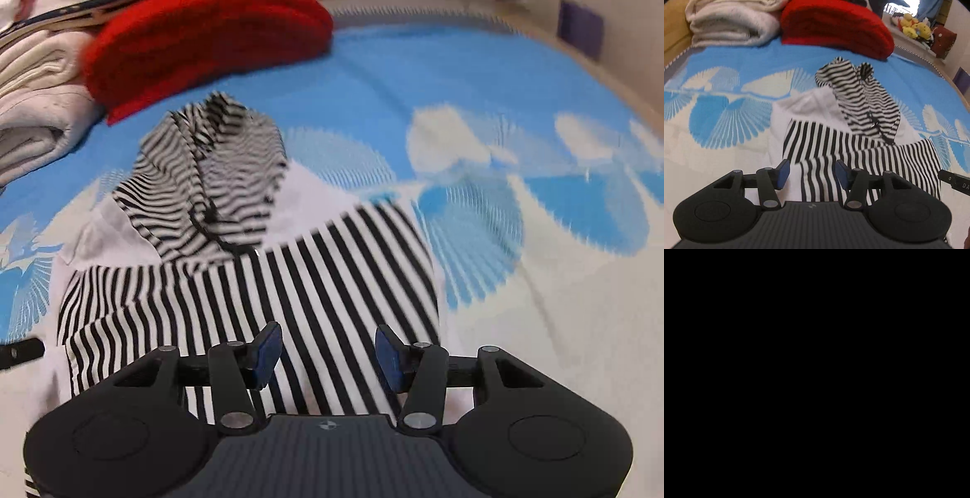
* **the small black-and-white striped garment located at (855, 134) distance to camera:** 0.315 m
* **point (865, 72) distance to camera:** 0.427 m
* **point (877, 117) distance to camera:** 0.349 m
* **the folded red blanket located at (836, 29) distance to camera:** 0.511 m
